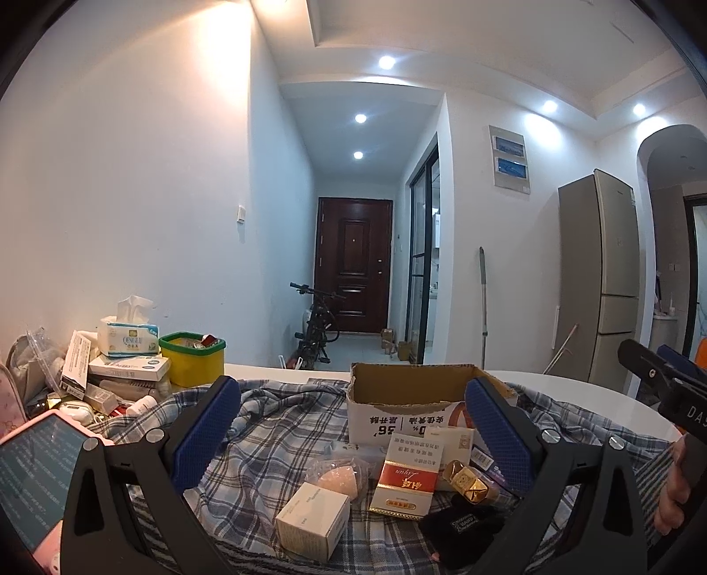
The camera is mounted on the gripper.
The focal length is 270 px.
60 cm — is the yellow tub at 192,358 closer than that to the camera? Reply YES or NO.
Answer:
YES.
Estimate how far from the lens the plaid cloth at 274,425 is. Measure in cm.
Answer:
36.8 cm.
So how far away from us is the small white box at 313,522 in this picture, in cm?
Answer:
15.2 cm.
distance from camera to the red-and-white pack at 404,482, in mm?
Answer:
212 mm.
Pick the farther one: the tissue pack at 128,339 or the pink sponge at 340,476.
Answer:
The tissue pack.
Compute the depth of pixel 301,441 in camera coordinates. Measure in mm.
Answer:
338 mm.
